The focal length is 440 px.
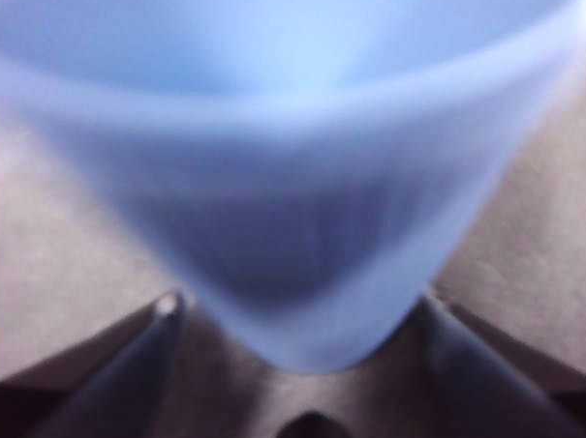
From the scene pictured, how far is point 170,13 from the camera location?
0.122 meters

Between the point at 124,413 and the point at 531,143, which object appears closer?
the point at 124,413

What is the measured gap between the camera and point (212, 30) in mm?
120

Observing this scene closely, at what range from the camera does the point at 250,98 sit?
12.6 centimetres

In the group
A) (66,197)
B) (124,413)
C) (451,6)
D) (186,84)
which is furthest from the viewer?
(66,197)

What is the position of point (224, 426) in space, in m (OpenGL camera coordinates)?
(-0.018, -0.055, -0.117)

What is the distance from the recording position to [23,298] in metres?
0.144

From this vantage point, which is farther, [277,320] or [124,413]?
[277,320]

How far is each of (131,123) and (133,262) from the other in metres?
0.054

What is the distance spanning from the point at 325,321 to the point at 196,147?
0.057 metres

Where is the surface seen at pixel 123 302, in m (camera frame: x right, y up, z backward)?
(-0.054, -0.027, -0.141)

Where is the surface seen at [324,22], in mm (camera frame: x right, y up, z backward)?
(9, 57, -127)

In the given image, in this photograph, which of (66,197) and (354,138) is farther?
(66,197)

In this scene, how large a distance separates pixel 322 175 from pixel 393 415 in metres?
0.067

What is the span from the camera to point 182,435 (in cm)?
11.7

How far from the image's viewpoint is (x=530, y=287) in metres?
0.136

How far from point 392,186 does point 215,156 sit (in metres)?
0.051

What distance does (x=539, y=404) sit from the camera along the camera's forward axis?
2.60 inches

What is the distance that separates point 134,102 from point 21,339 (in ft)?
0.265

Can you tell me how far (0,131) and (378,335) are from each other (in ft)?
0.601

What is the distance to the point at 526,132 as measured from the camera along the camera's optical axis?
17.8 cm

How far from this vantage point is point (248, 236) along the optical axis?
11.0 cm

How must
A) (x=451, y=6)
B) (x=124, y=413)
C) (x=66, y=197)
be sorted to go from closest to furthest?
(x=124, y=413) → (x=451, y=6) → (x=66, y=197)
